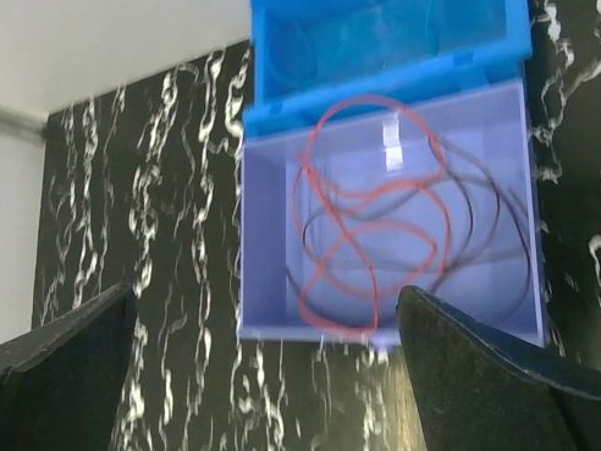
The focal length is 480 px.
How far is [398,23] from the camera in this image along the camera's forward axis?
1.452ft

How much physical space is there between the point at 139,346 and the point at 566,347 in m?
0.437

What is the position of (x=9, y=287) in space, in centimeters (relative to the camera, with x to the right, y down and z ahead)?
(-45.7, 9.8, 71.7)

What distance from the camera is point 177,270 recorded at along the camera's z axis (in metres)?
0.542

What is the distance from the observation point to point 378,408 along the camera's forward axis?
40.2 cm

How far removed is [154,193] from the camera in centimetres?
58.0

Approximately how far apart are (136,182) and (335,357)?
34.3 cm

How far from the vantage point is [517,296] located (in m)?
0.358

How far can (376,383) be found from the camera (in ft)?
1.333

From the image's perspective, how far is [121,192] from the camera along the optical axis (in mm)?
613

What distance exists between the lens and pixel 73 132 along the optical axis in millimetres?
689

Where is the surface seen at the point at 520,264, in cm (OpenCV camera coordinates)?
(16.1, 2.9, 36.0)

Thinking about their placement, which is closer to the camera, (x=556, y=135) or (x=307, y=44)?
(x=556, y=135)

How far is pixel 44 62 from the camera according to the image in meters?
0.577

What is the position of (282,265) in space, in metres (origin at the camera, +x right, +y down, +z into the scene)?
(-0.017, 0.039, 0.459)

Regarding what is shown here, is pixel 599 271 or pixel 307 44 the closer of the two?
pixel 599 271

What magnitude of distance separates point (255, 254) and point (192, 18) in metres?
0.268

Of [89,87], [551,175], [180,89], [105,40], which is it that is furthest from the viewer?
[89,87]

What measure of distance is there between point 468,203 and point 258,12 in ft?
0.868

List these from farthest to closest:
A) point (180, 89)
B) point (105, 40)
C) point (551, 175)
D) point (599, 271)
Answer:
point (180, 89)
point (105, 40)
point (551, 175)
point (599, 271)

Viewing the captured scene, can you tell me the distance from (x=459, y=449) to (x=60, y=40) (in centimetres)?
58.8

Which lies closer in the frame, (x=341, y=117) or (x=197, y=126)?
(x=341, y=117)

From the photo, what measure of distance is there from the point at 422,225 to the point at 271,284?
0.142 meters
